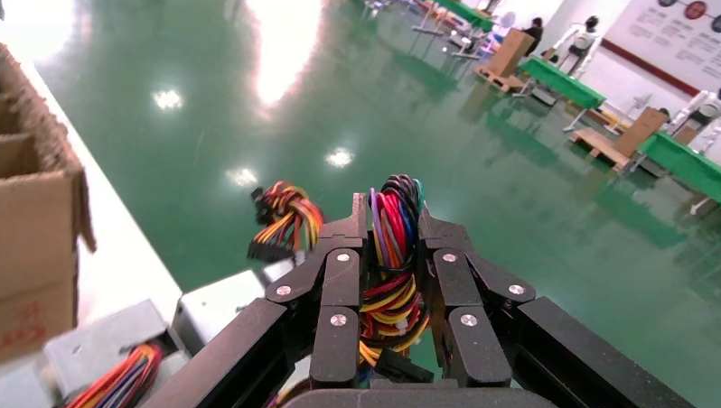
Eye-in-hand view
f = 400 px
Depth estimate for the spot at pixel (74,31), please. Tell me briefly.
Answer:
About 2.43 meters.
depth from camera for the spot at pixel (93,282)
Tell me briefly.
Answer:
I'd estimate 0.55 meters.
Compute the depth of the spot at pixel (589,91) in camera coordinates. Tell me briefly.
Answer:
The camera is 4.88 meters from the spot at pixel (589,91).
Is the spot at pixel (158,335) set back farther from the camera than the spot at pixel (50,294)? (Y/N)
Answer:
N
Need depth of the spot at pixel (679,160) from the camera. Tell me briefly.
Answer:
Depth: 4.51 meters.
How far into the scene is the spot at pixel (674,46), counting from the camera? Tell me briefly.
Answer:
About 5.30 meters.
